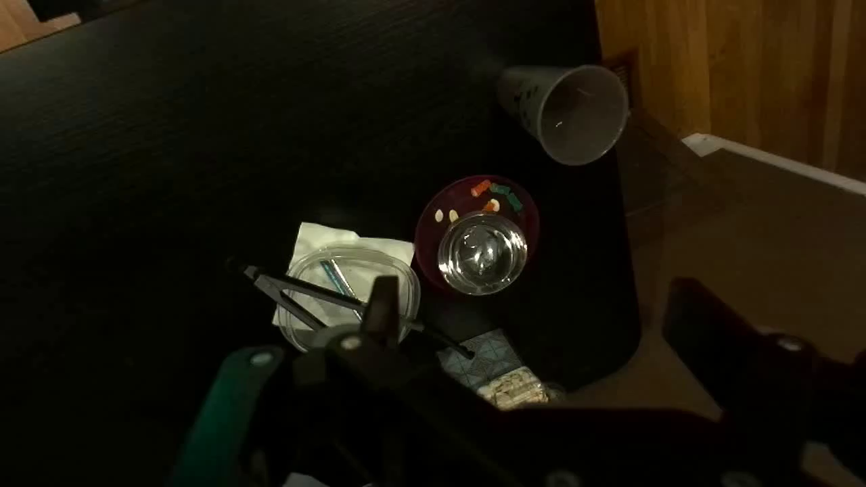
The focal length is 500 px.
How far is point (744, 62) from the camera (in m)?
1.524
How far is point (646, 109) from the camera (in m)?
1.518
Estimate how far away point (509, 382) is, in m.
0.667
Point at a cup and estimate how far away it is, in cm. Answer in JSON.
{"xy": [566, 102], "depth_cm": 58.4}
